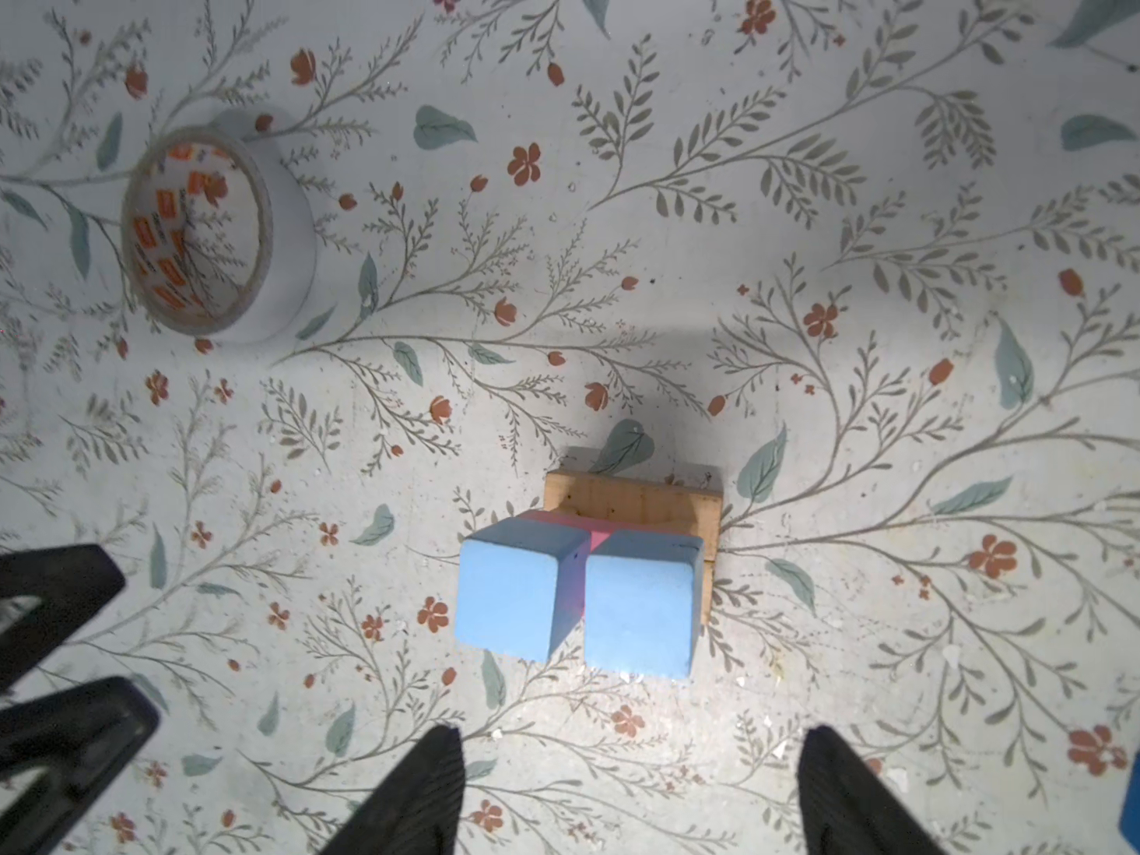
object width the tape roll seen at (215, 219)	0.096 m
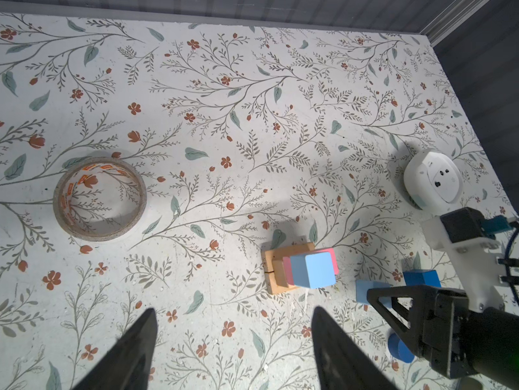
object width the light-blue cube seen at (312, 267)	0.040 m
